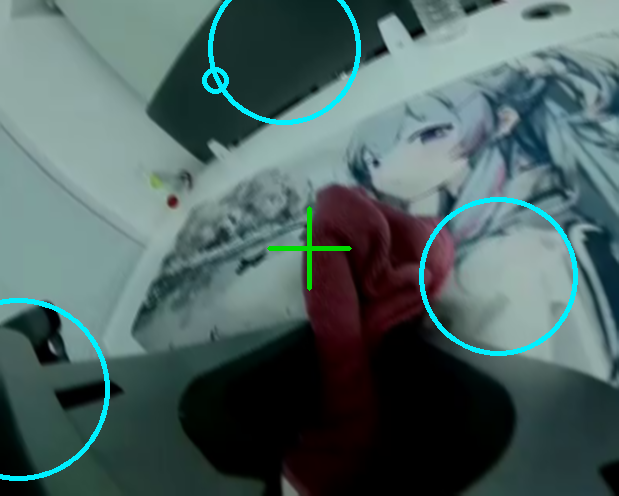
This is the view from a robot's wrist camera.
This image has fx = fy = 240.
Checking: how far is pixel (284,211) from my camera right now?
about 25.0 cm
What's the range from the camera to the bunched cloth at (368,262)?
about 9.5 cm
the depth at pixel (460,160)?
about 13.0 cm
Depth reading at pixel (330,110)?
about 32.5 cm
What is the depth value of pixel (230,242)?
about 30.3 cm
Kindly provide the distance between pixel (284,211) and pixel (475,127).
about 19.3 cm
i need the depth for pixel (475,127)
about 13.1 cm
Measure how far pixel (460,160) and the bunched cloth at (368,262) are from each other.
about 10.3 cm
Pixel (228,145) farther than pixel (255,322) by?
about 41.5 cm
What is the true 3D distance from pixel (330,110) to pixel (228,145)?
about 38.5 cm
